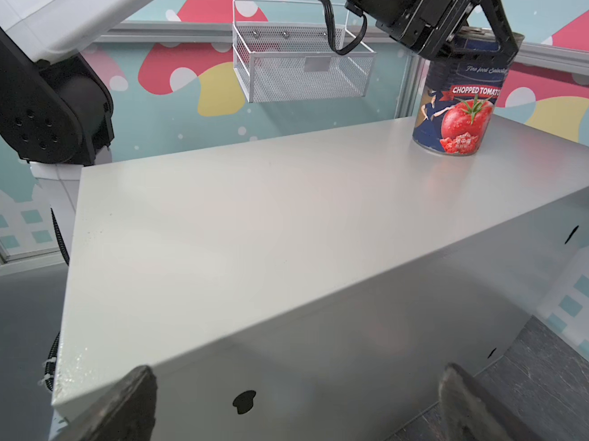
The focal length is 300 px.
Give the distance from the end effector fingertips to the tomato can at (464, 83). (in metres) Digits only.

0.304

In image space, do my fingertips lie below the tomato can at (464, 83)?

yes

